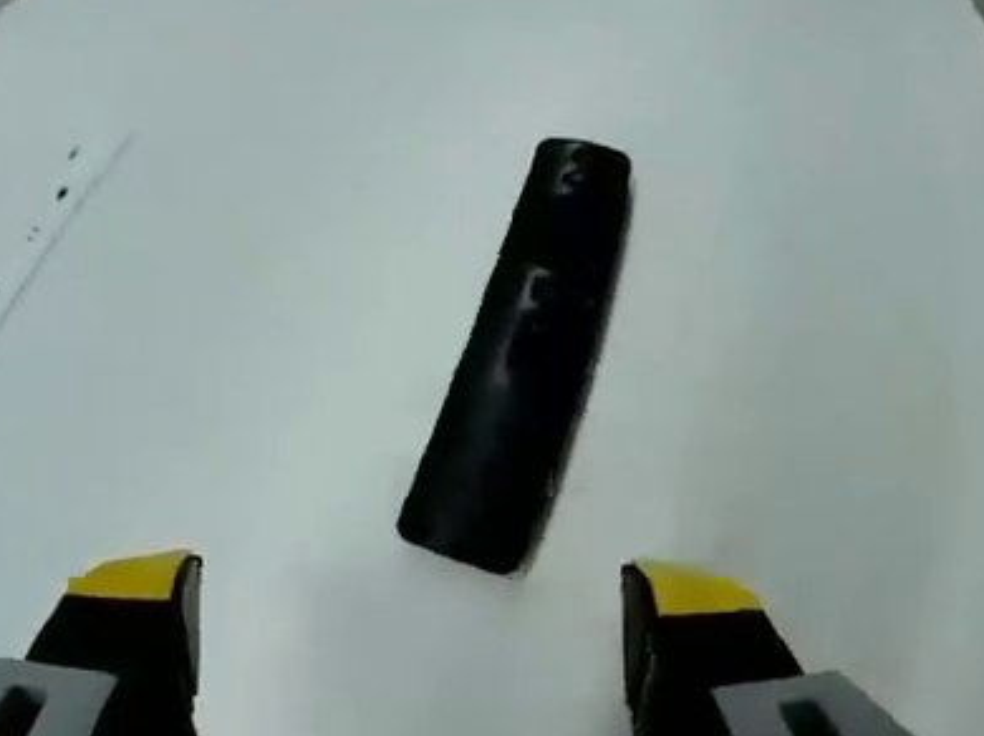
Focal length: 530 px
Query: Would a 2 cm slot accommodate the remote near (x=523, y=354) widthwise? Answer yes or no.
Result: No.
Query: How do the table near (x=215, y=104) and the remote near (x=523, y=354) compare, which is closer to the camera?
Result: remote
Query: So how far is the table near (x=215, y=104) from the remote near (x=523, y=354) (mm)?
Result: 219
